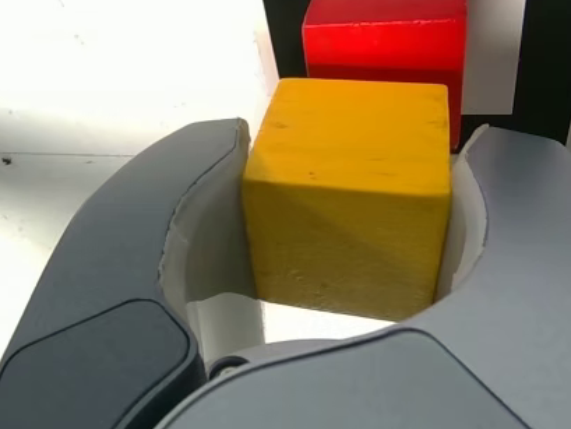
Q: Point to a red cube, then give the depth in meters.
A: (388, 9), 0.13 metres
